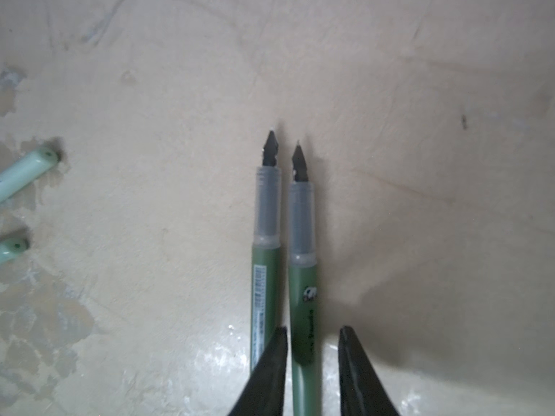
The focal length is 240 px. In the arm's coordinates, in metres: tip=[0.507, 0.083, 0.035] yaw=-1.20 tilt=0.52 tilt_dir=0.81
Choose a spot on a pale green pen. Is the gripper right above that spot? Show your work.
Pale green pen: pixel (40, 159)
Spot straight below the gripper: (312, 341)
Error right in the image ≈ -0.146 m
Error up in the image ≈ 0.073 m
Image right, in the arm's axes = (cos(yaw), sin(yaw)) = (cos(-1.20), sin(-1.20)) = (0.362, -0.932)
Image up, in the arm's axes = (-sin(yaw), cos(yaw)) = (0.932, 0.362)
Move = error right × image right + error up × image up = -0.146 × (0.362, -0.932) + 0.073 × (0.932, 0.362) = (0.015, 0.162) m
Target = tip + move = (0.507, 0.083) + (0.015, 0.162) = (0.522, 0.245) m
Distance to move = √(0.015² + 0.162²) = 0.163 m
Lined up (within 0.02 m)? 0.163 ≥ 0.02, so no
